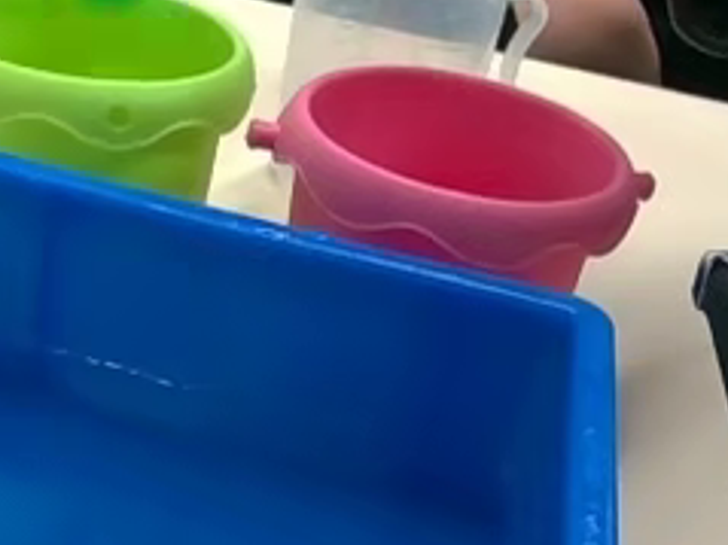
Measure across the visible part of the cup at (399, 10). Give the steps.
Physical size ≈ 11.7 cm
Edge pixels: (293, 10), (546, 10)
Apparent size = 546 - 293 = 253 px
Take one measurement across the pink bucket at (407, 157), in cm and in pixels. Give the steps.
Physical size ≈ 11.7 cm
Edge pixels: (263, 122), (636, 213)
Apparent size = sqrt((636 - 263)^2 + (213 - 122)^2) = 384 px
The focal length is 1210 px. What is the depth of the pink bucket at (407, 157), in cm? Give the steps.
Distance = focal length * physical size / apparent size = 1210 * 11.7 / 384 = 36.9 cm
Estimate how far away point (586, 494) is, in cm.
24.7
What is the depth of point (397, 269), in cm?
31.6
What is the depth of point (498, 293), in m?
0.31
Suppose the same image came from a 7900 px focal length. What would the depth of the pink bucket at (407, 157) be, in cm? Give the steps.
Distance = focal length * physical size / apparent size = 7900 * 11.7 / 384 = 240.7 cm
